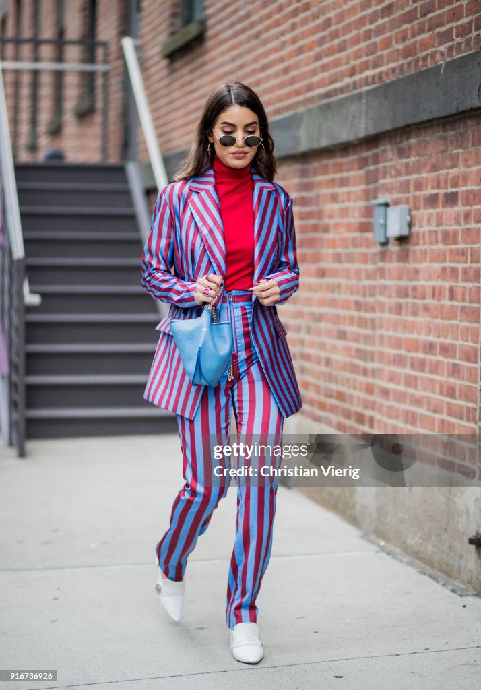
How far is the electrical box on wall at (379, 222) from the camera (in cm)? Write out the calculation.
Edges: (380, 200), (380, 245)
Physical size ≈ 21.6 cm
Size in pixels = 245 − 200 = 45 px
Focal length ≈ 1020 px
Depth = focal length × physical size ÷ size in pixels = 1020 × 21.6 ÷ 45 = 489.6 cm
